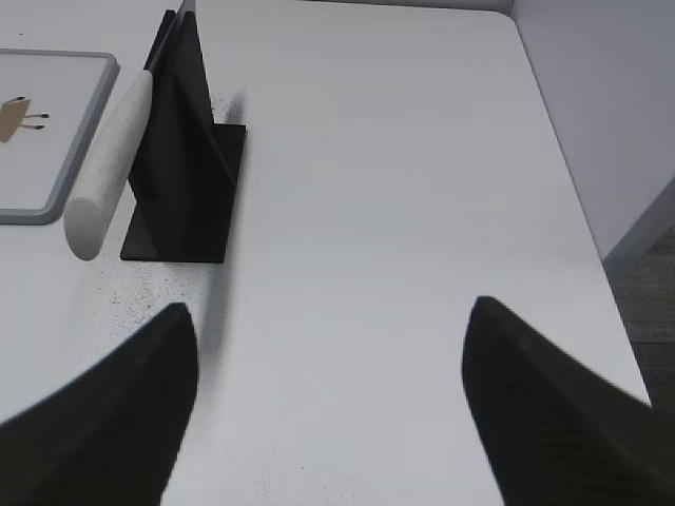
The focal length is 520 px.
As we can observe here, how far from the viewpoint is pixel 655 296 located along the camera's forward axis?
1245 millimetres

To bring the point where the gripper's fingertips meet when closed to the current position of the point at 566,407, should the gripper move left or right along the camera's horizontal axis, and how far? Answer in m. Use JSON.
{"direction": "right", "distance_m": 0.034}

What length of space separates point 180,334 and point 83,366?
0.955 ft

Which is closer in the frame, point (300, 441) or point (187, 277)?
point (300, 441)

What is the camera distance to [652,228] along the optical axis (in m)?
0.390

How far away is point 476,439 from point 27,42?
588 mm

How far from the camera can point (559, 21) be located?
1.699 ft

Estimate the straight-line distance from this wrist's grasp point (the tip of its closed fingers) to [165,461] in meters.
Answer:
0.043

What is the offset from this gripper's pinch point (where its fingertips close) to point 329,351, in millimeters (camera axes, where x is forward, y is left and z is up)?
(246, 6, -59)

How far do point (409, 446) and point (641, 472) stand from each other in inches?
11.56

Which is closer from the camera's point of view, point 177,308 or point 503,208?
point 177,308

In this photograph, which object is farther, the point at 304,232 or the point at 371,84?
the point at 371,84

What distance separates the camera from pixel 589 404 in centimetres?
7.7

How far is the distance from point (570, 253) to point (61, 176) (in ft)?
1.416

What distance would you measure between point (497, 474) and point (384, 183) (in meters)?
0.373

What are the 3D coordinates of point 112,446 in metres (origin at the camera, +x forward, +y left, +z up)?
(0.077, 0.034, -0.031)

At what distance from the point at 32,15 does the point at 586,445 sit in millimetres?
705

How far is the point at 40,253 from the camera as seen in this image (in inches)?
15.90

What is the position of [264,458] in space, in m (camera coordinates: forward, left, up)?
(0.323, 0.047, -0.139)

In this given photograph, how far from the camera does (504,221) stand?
44.7 centimetres

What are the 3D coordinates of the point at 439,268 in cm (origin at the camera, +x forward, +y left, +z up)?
(41.4, -8.0, -2.8)

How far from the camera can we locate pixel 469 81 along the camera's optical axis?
1.840ft

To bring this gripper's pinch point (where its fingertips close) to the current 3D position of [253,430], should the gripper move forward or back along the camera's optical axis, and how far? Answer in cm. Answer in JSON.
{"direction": "forward", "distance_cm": 21.1}

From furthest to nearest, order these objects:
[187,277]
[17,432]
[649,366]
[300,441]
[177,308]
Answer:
[649,366] → [187,277] → [300,441] → [177,308] → [17,432]

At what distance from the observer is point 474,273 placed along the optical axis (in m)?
0.413

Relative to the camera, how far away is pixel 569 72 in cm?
49.4

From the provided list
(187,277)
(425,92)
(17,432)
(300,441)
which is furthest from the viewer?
(425,92)
